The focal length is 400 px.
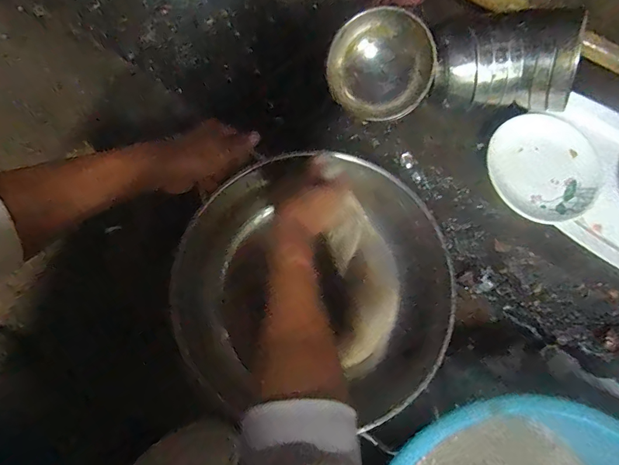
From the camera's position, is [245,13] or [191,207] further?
[245,13]

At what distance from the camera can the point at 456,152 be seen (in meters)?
0.552

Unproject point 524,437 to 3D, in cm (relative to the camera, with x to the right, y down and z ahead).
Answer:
(26.3, 25.0, 48.9)

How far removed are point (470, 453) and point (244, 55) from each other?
655 millimetres

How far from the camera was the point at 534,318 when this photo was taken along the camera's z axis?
1.838ft

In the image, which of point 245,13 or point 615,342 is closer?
point 615,342

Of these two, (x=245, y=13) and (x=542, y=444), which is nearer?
(x=542, y=444)

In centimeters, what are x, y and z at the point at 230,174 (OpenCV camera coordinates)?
(-10.1, -7.4, 51.2)

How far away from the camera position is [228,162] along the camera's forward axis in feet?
1.637

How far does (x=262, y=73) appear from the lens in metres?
0.645

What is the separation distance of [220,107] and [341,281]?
0.345 meters

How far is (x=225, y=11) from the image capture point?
64.2 cm

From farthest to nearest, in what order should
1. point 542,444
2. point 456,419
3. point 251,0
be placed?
1. point 251,0
2. point 542,444
3. point 456,419

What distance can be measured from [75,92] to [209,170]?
40.2 centimetres

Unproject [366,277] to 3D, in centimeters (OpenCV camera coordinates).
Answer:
(8.2, 6.6, 58.0)

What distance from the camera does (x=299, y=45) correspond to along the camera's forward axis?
62.4cm

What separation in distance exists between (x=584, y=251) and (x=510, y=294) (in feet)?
0.350

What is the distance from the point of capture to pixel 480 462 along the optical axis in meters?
0.492

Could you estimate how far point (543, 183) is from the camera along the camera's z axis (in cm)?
52.9

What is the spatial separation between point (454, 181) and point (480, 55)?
0.163 meters

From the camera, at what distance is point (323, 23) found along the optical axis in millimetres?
606

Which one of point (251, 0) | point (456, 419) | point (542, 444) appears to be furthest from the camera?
point (251, 0)

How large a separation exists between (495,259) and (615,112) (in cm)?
25.6
